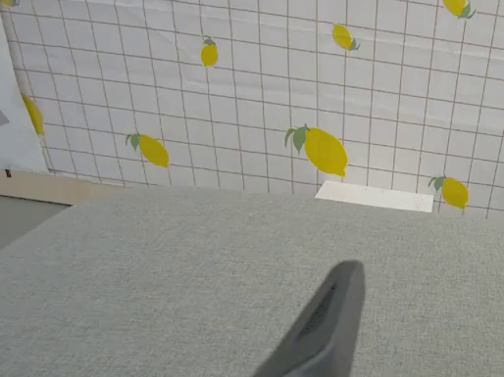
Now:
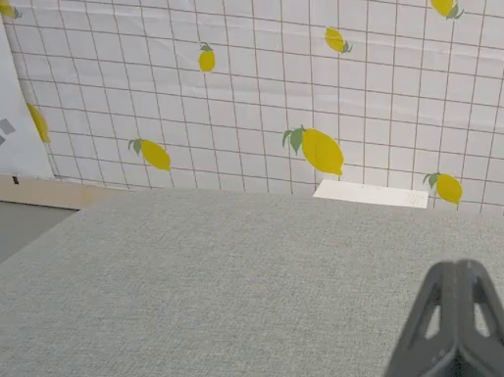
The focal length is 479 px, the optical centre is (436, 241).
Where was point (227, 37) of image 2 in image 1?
[231, 31]
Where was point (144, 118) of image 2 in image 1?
[143, 113]
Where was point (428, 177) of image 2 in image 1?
[433, 181]
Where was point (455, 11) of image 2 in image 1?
[467, 10]
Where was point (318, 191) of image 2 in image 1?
[320, 192]
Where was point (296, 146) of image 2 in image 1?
[299, 145]
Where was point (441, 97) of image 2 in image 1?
[450, 99]
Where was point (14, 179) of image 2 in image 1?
[6, 172]
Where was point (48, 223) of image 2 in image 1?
[38, 219]
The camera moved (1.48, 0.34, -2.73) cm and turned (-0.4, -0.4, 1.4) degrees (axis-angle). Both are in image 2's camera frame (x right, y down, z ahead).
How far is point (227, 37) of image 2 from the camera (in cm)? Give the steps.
Same point in image 1: (231, 31)
Lens distortion: small
With the camera's turn undone = (231, 31) rotated by (0.4, 0.4, -1.4) degrees = (229, 33)
Parallax in y = 33 − 37 = -4 px, too small to triangulate
Estimated depth ≈ 84.9 cm
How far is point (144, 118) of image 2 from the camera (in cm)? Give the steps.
Same point in image 1: (143, 113)
Lens distortion: small
With the camera's turn undone = (143, 113) rotated by (0.4, 0.4, -1.4) degrees = (144, 117)
Parallax in y = 117 − 118 = -1 px, too small to triangulate
Estimated depth ≈ 93.7 cm
